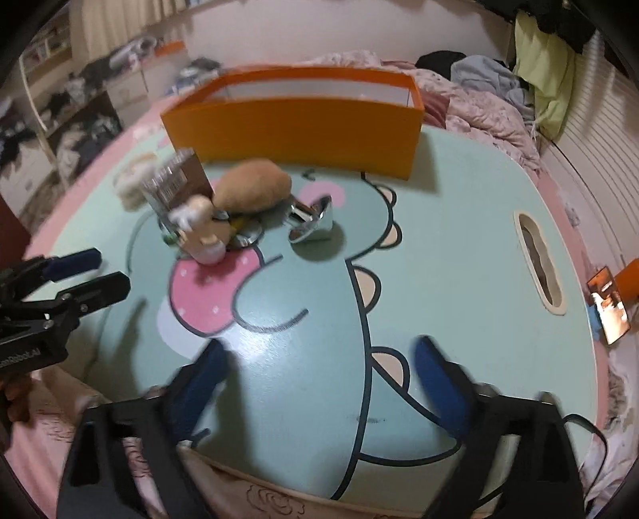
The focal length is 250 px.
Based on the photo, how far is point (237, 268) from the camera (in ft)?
0.483

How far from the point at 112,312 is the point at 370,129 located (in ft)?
0.766

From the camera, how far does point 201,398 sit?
0.260 ft

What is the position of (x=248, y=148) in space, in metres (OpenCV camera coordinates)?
(-0.063, -0.111, 0.196)

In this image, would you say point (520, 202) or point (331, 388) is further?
point (520, 202)

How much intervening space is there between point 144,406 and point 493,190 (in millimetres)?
288

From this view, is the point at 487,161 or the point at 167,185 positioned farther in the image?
the point at 487,161

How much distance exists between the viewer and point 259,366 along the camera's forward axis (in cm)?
11.5

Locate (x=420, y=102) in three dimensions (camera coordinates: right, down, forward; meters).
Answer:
(0.076, -0.127, 0.141)

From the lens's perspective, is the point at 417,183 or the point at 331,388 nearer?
the point at 331,388

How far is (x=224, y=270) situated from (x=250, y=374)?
6.7 cm

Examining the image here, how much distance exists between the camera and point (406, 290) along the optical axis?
0.135m

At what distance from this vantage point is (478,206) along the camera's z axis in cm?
17.2

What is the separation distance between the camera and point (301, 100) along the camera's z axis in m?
0.145

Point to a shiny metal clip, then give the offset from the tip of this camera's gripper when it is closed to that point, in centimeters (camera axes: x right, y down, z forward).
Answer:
(314, 223), offset (-0.4, -6.3, 0.6)

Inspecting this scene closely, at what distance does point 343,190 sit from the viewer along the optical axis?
182 millimetres

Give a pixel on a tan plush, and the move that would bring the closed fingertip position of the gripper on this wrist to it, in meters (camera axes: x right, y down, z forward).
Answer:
[254, 189], offset (-0.042, -0.089, 0.017)

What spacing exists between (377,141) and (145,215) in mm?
212

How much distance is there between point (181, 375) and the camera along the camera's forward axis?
0.076m
